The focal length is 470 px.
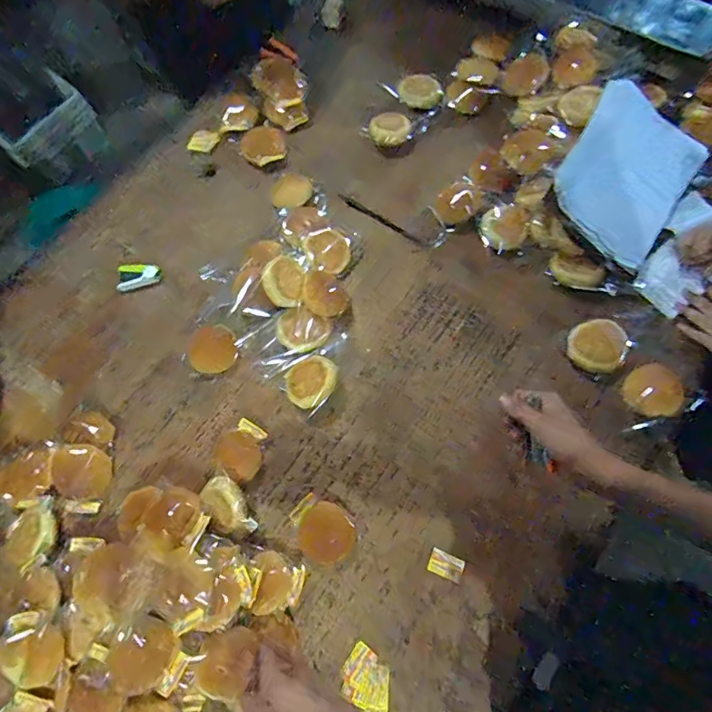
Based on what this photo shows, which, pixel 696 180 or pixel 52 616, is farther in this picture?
pixel 696 180

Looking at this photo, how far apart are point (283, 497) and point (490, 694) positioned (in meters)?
0.434

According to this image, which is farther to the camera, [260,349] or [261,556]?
[260,349]

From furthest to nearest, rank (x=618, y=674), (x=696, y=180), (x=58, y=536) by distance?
(x=696, y=180) → (x=58, y=536) → (x=618, y=674)

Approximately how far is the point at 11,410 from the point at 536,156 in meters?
1.138

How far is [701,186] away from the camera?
96.4 centimetres

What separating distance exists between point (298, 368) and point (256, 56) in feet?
2.346

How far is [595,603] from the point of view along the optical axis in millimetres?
723

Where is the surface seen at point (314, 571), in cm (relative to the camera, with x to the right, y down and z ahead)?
(-6.8, 35.0, 77.8)

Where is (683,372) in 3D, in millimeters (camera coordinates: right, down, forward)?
(577, 29, 825)

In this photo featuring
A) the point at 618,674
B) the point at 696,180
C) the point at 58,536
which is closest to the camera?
the point at 618,674

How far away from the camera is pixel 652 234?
3.472 feet

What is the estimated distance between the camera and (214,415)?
0.879 meters

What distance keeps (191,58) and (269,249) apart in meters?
0.490

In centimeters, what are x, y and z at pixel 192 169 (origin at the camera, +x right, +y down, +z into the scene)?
(-36.4, -41.5, 105.1)

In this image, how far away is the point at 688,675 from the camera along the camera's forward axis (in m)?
0.651

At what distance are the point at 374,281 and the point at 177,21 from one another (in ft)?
2.288

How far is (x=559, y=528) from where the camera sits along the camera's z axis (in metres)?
0.763

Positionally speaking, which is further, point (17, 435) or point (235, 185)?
point (235, 185)

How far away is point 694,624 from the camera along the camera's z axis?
665mm

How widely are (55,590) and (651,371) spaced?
3.433 feet

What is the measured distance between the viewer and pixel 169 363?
0.895 m

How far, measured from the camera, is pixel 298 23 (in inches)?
38.50
